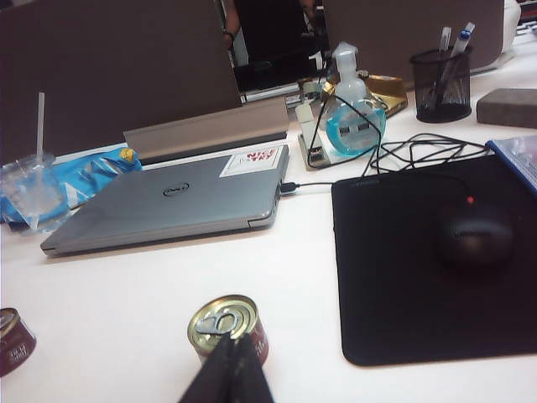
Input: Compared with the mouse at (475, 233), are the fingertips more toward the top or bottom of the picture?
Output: bottom
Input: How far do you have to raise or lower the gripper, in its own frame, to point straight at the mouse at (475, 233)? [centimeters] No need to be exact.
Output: 10 centimetres down
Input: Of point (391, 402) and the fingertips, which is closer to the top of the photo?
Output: the fingertips
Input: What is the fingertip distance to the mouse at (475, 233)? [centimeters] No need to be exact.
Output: 27 centimetres
